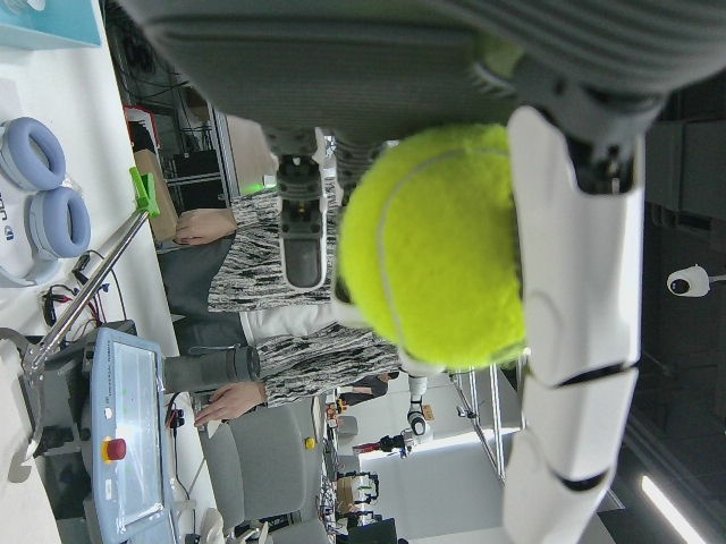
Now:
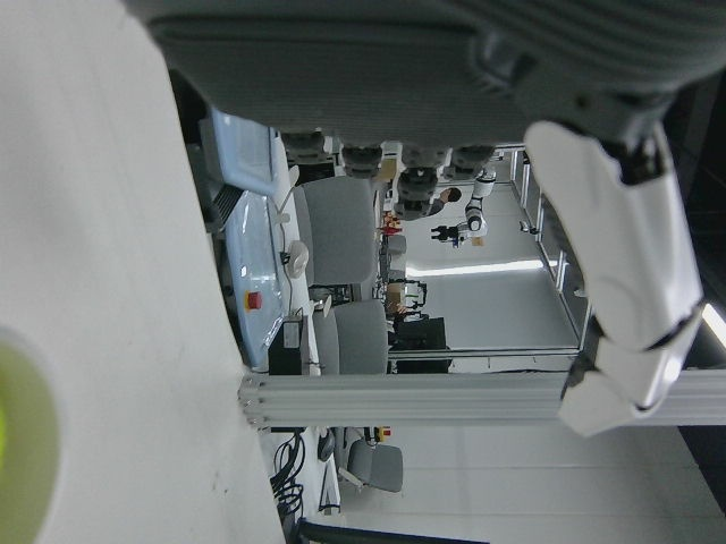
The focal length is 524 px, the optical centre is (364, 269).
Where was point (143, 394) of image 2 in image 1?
out of view
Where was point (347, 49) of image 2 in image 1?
on the gripper
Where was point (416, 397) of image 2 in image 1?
out of view
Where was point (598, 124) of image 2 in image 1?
on the gripper
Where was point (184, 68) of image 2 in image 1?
on the gripper
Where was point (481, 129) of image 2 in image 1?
on the gripper
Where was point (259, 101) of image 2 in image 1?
on the gripper
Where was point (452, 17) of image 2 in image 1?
on the gripper
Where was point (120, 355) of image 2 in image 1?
out of view
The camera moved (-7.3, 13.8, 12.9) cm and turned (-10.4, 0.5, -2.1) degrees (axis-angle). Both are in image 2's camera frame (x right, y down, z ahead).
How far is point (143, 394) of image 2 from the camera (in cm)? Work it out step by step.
Same point in image 1: out of view, so can't triangulate
Depth: about 52.5 cm
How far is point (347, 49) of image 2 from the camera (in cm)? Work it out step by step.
Same point in image 1: it moves with the camera, so can't triangulate
Depth: about 8.4 cm
